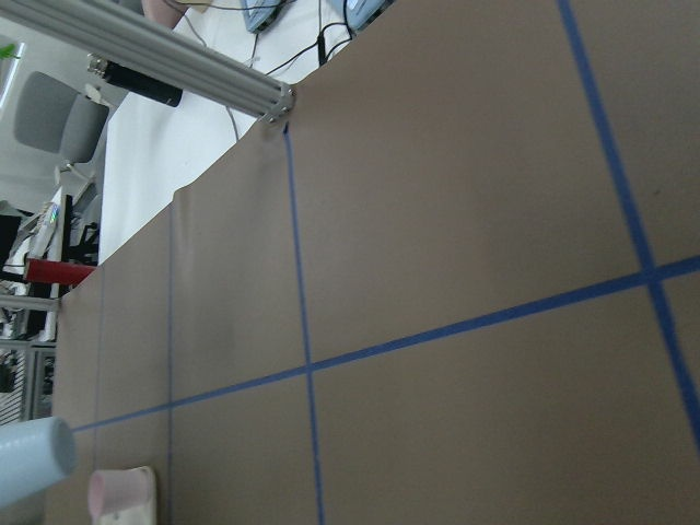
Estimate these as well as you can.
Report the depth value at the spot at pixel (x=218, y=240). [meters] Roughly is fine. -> The spot at pixel (x=218, y=240) appears at a camera distance of 0.84 m.
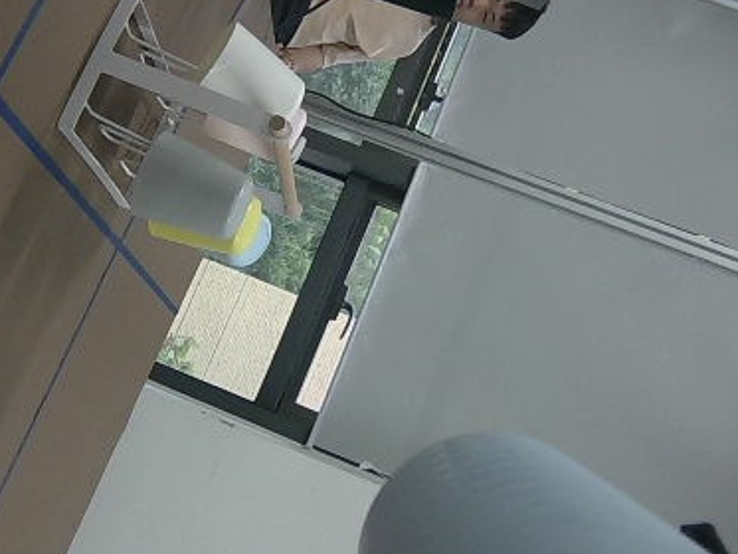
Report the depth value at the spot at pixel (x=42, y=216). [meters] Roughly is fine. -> The spot at pixel (x=42, y=216) appears at a camera distance of 0.76 m.
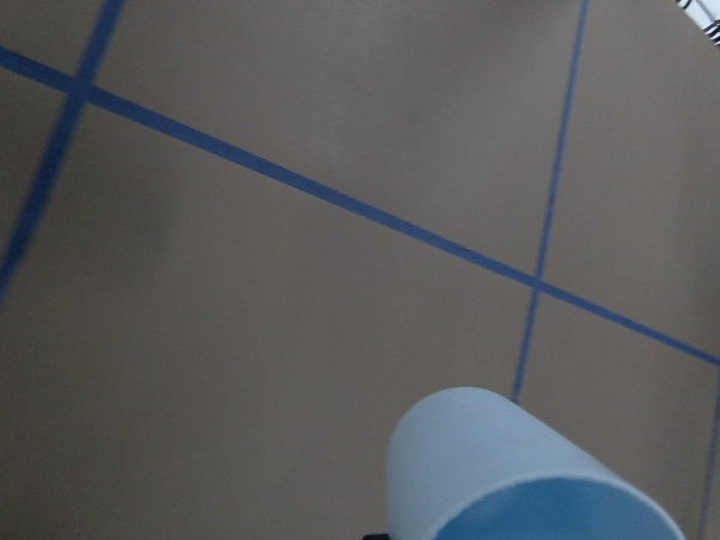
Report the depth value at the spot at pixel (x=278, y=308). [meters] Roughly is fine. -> The spot at pixel (x=278, y=308) appears at a camera distance of 0.36 m.
